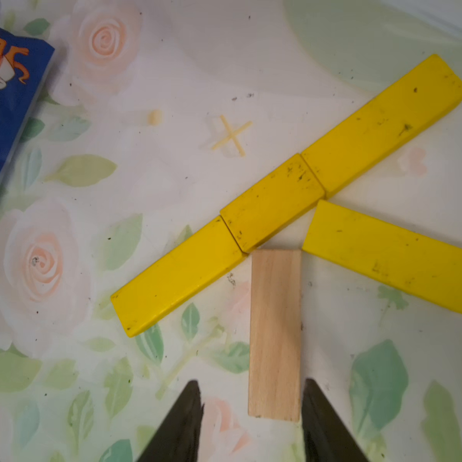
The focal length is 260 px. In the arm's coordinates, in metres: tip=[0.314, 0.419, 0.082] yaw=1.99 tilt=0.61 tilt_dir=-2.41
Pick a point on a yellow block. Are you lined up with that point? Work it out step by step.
Yellow block: pixel (420, 265)
Spot straight below the gripper: (271, 348)
Gap right in the image: about 0.080 m
Gap up in the image: about 0.044 m
Image right, in the arm's axes = (cos(yaw), sin(yaw)) = (cos(1.99), sin(1.99)) = (-0.407, 0.913)
Image up, in the arm's axes = (-sin(yaw), cos(yaw)) = (-0.913, -0.407)
Move = gap right * image right + gap up * image up = 0.080 * (-0.407, 0.913) + 0.044 * (-0.913, -0.407) = (-0.073, 0.055) m
Goal = tip + move = (0.314, 0.419) + (-0.073, 0.055) = (0.241, 0.474) m
Length of the move = sqrt((-0.073)^2 + 0.055^2) = 0.091 m
Lined up (within 0.02 m)? 0.091 >= 0.02, so no
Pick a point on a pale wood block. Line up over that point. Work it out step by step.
Pale wood block: pixel (276, 265)
Spot straight below the gripper: (271, 348)
Gap right in the image: about 0.003 m
Gap up in the image: about 0.044 m
Image right, in the arm's axes = (cos(yaw), sin(yaw)) = (cos(1.99), sin(1.99)) = (-0.407, 0.913)
Image up, in the arm's axes = (-sin(yaw), cos(yaw)) = (-0.913, -0.407)
Move = gap right * image right + gap up * image up = 0.003 * (-0.407, 0.913) + 0.044 * (-0.913, -0.407) = (-0.041, -0.015) m
Goal = tip + move = (0.314, 0.419) + (-0.041, -0.015) = (0.273, 0.404) m
Length of the move = sqrt((-0.041)^2 + (-0.015)^2) = 0.044 m
Lined up already (within 0.02 m)? 0.044 >= 0.02, so no
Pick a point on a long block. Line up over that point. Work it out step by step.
Long block: pixel (209, 254)
Spot straight below the gripper: (271, 348)
Gap right in the image: about -0.039 m
Gap up in the image: about 0.050 m
Image right, in the arm's axes = (cos(yaw), sin(yaw)) = (cos(1.99), sin(1.99)) = (-0.407, 0.913)
Image up, in the arm's axes = (-sin(yaw), cos(yaw)) = (-0.913, -0.407)
Move = gap right * image right + gap up * image up = -0.039 * (-0.407, 0.913) + 0.050 * (-0.913, -0.407) = (-0.030, -0.056) m
Goal = tip + move = (0.314, 0.419) + (-0.030, -0.056) = (0.284, 0.363) m
Length of the move = sqrt((-0.030)^2 + (-0.056)^2) = 0.064 m
Lined up already (within 0.02 m)? 0.064 >= 0.02, so no
